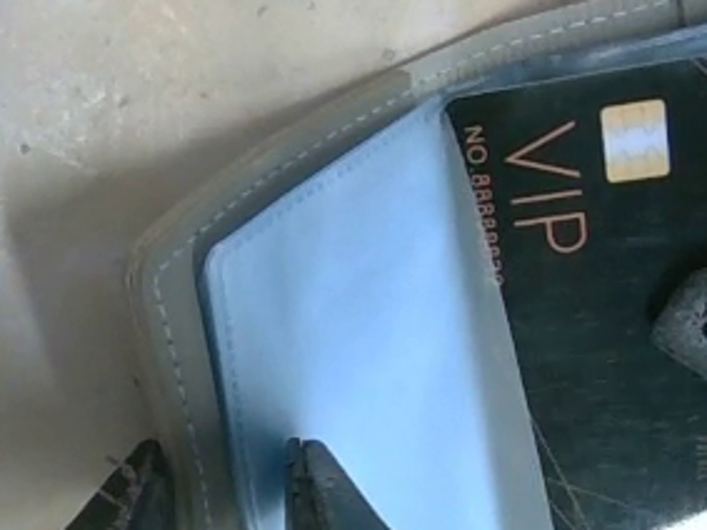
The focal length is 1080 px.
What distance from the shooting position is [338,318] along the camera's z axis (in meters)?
0.153

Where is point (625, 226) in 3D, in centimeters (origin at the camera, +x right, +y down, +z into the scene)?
(3.9, -0.5, 16.4)

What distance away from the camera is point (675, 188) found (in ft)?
0.533

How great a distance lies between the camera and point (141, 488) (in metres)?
0.123

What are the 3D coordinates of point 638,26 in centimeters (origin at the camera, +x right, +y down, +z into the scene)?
(4.0, -3.3, 16.0)

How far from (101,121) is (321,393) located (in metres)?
0.049

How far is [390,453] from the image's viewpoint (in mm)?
164

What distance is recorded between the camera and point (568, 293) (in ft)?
0.554

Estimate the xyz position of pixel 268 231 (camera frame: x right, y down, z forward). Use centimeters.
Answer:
(-1.2, -0.4, 14.2)

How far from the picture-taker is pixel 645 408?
175 millimetres

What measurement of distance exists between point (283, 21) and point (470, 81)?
1.18 inches

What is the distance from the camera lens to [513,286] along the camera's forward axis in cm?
16.9

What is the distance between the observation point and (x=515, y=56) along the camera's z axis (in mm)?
162

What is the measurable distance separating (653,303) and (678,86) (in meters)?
0.032

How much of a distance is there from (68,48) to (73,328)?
0.036 meters

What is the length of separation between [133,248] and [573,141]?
0.214 feet

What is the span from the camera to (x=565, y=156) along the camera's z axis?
6.37 inches

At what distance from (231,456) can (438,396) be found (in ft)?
0.127
